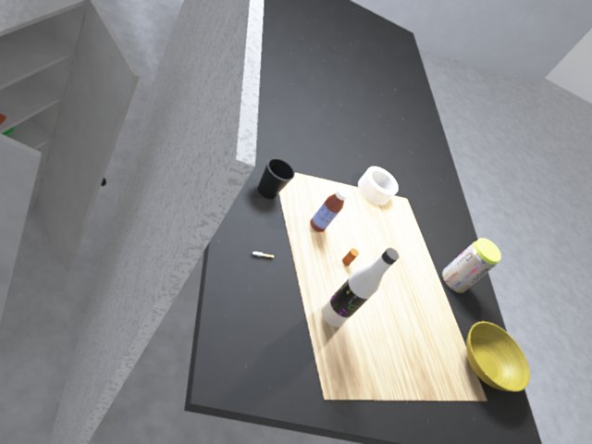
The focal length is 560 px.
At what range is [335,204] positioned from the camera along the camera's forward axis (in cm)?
131.7

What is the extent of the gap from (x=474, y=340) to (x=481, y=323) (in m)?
0.05

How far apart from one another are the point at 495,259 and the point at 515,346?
21.8 cm

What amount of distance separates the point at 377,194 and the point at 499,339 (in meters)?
0.49

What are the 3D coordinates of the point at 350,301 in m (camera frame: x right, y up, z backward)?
(0.110, -0.161, -1.145)

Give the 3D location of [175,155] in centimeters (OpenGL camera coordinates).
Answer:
(-21.2, 11.7, -100.1)

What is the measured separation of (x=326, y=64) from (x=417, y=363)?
1131 mm

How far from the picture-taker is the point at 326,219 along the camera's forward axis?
1347mm

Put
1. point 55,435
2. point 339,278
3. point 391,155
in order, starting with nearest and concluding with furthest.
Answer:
1. point 339,278
2. point 55,435
3. point 391,155

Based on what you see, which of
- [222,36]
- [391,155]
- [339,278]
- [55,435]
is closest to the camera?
[222,36]

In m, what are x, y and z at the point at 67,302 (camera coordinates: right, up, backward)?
(-0.760, -0.269, -1.899)

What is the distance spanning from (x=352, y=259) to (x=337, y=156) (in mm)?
406

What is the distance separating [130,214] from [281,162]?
1.423ft

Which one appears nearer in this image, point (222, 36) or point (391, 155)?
point (222, 36)

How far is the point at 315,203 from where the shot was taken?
1443 mm

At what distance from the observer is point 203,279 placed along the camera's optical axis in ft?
3.73

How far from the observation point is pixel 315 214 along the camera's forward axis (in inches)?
53.75

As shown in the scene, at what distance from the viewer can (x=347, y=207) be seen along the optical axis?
1495mm

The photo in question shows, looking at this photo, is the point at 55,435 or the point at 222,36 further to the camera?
the point at 55,435

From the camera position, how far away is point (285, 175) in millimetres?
1372

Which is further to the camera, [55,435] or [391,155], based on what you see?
[391,155]

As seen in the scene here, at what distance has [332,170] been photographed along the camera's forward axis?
157.4cm

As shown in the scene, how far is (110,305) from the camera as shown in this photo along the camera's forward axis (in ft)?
4.02
